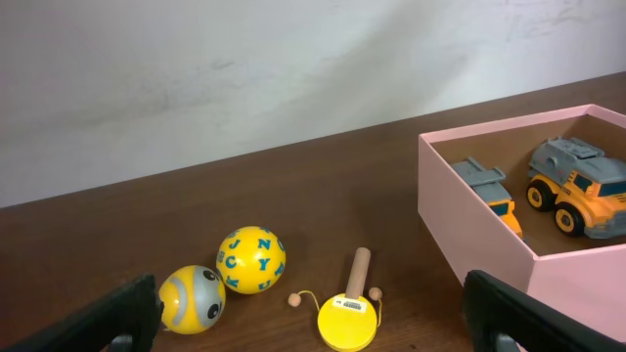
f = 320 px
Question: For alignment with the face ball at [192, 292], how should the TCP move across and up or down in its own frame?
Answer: Move the gripper 100 mm left and 129 mm down.

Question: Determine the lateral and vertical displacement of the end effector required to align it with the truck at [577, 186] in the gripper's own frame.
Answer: To line the gripper up with the truck at [577, 186] in its own frame, it should move 249 mm right and 66 mm down.

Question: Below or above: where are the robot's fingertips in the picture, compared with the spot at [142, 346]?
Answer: The robot's fingertips appear above the spot at [142, 346] in the picture.

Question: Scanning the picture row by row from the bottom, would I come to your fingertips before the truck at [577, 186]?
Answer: Yes.

